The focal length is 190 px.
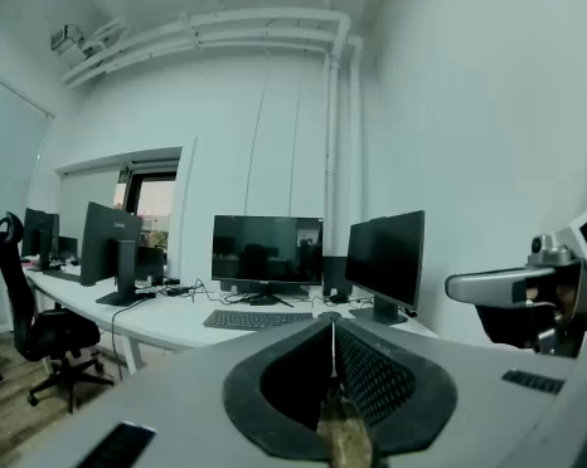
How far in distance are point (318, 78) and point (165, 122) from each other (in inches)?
54.48

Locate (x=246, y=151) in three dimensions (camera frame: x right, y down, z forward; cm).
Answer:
(-36.0, -60.2, 134.2)

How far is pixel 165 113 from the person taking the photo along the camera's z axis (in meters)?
1.42

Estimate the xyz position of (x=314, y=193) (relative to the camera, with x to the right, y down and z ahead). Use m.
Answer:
(0.139, -0.282, 1.281)

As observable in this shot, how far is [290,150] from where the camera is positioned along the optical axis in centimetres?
132.2

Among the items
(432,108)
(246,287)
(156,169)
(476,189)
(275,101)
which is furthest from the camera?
(156,169)

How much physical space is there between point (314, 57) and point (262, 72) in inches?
20.42

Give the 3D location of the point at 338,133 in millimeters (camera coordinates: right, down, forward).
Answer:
(317, -757, 1294)

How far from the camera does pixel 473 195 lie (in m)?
0.47

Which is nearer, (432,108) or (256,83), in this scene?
(432,108)

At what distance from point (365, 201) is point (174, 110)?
181.9cm

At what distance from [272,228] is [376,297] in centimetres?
63.9

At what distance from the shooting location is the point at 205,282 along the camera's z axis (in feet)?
4.17

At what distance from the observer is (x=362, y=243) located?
879mm

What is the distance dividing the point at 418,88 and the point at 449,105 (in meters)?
0.33

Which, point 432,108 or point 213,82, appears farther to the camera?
point 213,82

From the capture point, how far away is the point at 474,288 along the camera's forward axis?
4.46 inches

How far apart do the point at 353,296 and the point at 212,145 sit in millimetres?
1477

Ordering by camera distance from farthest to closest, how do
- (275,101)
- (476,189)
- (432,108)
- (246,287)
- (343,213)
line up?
(275,101), (343,213), (246,287), (432,108), (476,189)

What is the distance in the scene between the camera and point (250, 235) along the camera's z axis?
41.33 inches

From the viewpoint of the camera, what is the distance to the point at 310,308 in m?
0.91

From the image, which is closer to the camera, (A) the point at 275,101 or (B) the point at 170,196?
(A) the point at 275,101

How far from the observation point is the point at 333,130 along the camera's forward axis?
1.24m
